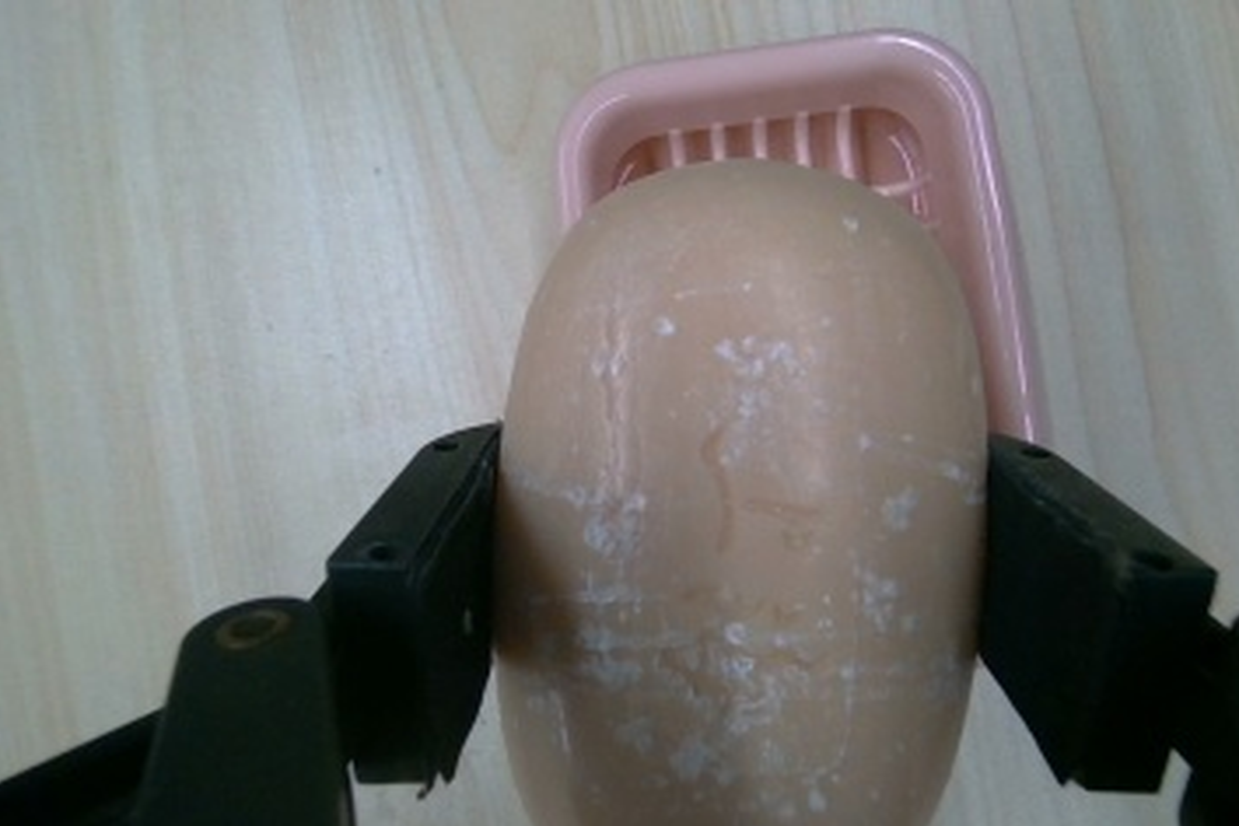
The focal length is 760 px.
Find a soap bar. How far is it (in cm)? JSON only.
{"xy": [740, 509], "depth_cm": 7.4}
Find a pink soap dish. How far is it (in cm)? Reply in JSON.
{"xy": [862, 106], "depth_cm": 14.7}
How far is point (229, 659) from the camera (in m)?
0.062
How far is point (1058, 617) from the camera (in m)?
0.073
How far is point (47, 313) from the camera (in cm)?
18.5
